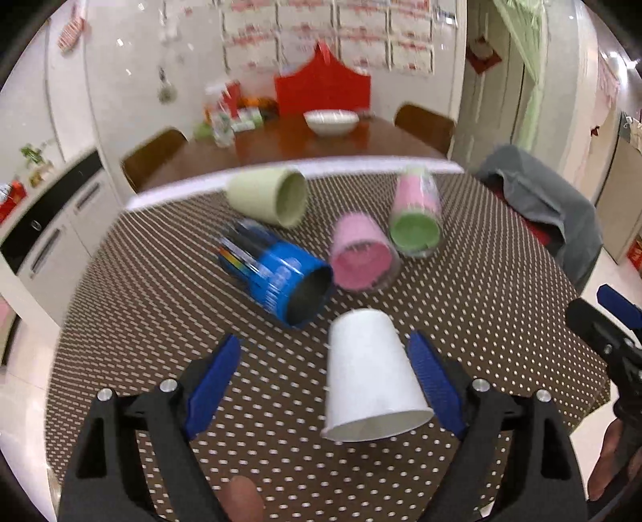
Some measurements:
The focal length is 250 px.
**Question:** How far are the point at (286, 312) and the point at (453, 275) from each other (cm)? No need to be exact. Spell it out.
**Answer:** Twenty-one centimetres.

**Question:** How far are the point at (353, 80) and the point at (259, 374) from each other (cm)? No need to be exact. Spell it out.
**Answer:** One hundred twelve centimetres.

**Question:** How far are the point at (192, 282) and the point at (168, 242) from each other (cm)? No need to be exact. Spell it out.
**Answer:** Twelve centimetres.

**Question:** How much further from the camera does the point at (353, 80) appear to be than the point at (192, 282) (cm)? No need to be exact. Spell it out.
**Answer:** Fifty-six centimetres.

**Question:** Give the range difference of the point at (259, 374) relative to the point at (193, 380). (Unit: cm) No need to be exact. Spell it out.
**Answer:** Thirteen centimetres.

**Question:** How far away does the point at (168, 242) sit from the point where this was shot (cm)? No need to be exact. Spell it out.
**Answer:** Thirty-three centimetres.

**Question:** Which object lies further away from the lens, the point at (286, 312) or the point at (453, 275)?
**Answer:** The point at (453, 275).

